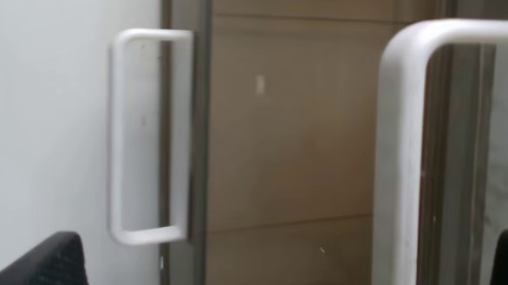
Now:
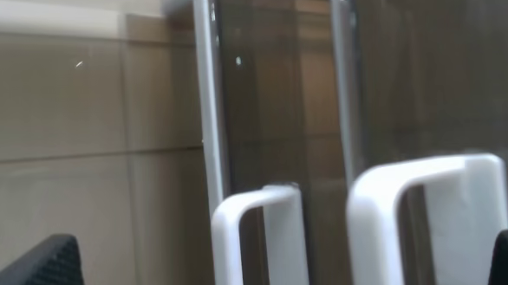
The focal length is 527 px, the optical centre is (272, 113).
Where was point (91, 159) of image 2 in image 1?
[366, 25]
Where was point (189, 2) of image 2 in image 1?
out of view
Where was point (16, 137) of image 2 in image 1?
[316, 0]
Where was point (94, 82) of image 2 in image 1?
out of view
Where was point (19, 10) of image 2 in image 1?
out of view
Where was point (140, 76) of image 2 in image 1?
out of view
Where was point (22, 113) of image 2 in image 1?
out of view
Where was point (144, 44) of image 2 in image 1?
out of view
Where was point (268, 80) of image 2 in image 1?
out of view
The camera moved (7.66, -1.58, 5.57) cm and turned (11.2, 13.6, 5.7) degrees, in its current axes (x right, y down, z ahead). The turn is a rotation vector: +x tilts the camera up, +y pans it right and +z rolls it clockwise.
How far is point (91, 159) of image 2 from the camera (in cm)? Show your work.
Same point in image 1: (366, 25)
Lens distortion: small
Corrected for the turn = (366, 25) rotated by (-11.2, -13.6, -5.7) degrees = (235, 127)
Disparity in x = 235 − 91 = 144 px
Pixels from centre = 235 − 272 = -37 px
Depth = (focal length × move right − pixels from centre × move ahead) / disparity = (527 × 7.66 − (-37) × 5.57) / 144 = (4036.82 − (-206.09)) / 144 = 4242.91 / 144 = 29.5 cm
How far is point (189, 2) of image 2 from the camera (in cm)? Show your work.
Same point in image 1: out of view, so can't triangulate
Estimated depth ≈ 29.5 cm
